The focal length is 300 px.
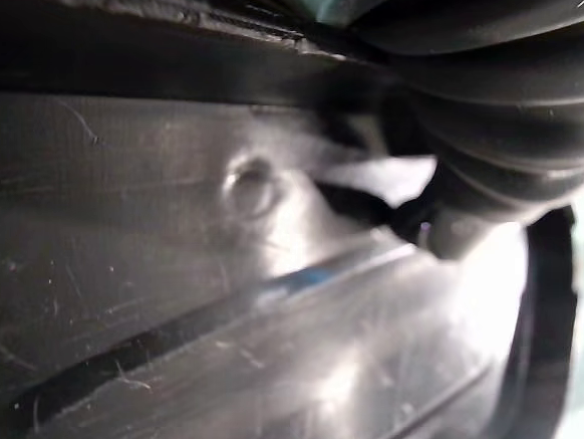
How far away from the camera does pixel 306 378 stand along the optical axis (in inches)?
5.01

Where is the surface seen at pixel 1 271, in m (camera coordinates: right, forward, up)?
(-0.068, 0.073, -0.012)

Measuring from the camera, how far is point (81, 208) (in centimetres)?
8.0

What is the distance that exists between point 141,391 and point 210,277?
0.041 metres

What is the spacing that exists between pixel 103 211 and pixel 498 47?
0.099 m

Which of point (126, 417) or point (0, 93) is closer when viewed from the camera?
point (0, 93)

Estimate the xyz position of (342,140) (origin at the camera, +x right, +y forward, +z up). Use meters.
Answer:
(0.019, 0.111, 0.029)

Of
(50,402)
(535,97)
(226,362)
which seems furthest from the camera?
(226,362)

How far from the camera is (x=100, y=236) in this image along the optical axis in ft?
0.271

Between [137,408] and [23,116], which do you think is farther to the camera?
[137,408]

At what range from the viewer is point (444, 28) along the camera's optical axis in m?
0.058

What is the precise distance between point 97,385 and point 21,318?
0.029 metres

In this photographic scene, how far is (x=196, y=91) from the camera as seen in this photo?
0.082 meters

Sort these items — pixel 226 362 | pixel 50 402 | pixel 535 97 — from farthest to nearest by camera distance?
pixel 226 362
pixel 50 402
pixel 535 97

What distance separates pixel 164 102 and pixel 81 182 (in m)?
0.030

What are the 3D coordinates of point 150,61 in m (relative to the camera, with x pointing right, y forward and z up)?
(-0.031, 0.069, 0.035)

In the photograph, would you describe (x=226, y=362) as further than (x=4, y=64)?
Yes

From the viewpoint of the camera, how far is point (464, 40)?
0.058 m

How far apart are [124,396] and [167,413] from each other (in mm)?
17

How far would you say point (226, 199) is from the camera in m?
0.097

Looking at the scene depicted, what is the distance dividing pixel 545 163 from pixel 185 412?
0.436ft

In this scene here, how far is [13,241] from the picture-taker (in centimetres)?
7.3

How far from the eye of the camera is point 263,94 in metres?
0.088
